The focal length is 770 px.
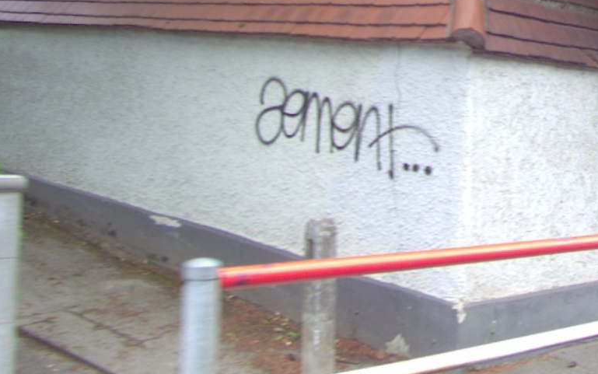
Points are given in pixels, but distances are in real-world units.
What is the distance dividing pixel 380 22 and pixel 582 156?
1.56m

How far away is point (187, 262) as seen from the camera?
622 centimetres

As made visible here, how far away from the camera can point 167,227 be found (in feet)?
21.1

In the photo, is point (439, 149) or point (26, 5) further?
point (26, 5)

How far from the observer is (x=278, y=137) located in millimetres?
5443

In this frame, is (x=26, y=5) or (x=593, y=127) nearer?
(x=593, y=127)

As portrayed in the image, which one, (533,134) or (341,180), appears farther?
(341,180)

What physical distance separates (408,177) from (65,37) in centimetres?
425

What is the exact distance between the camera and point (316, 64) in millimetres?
5115

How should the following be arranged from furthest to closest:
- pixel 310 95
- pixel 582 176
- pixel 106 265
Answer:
1. pixel 106 265
2. pixel 310 95
3. pixel 582 176

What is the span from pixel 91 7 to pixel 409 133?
371cm

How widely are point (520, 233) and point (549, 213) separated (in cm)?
28

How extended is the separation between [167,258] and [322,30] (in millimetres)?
2427

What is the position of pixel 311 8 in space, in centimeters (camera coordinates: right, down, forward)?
(9, -114, 512)

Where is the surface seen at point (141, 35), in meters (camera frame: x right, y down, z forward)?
(-1.25, -1.20, 6.63)

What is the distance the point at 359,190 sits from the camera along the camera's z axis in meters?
4.88

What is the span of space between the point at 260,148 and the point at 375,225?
1182mm

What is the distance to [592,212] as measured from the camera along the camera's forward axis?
4873 millimetres

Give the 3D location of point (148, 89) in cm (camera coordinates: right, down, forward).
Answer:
(-119, -77, 660)

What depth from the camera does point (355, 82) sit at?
4.86 meters

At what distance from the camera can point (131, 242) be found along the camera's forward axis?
22.5ft

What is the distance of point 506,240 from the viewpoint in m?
4.49

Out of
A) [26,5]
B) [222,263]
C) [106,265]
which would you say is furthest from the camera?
[26,5]
